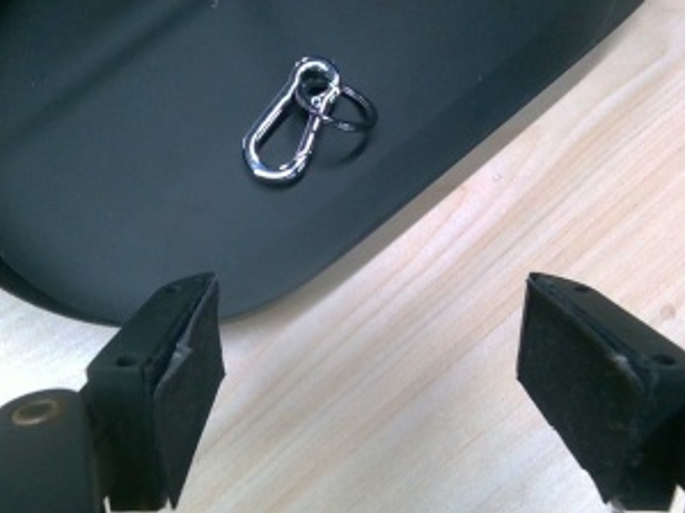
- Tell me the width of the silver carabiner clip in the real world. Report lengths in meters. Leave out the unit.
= 0.019
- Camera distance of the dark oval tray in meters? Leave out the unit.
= 0.173
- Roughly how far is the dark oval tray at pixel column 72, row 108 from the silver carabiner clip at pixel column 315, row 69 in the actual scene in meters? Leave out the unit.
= 0.088
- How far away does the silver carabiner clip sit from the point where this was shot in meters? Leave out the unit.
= 0.185
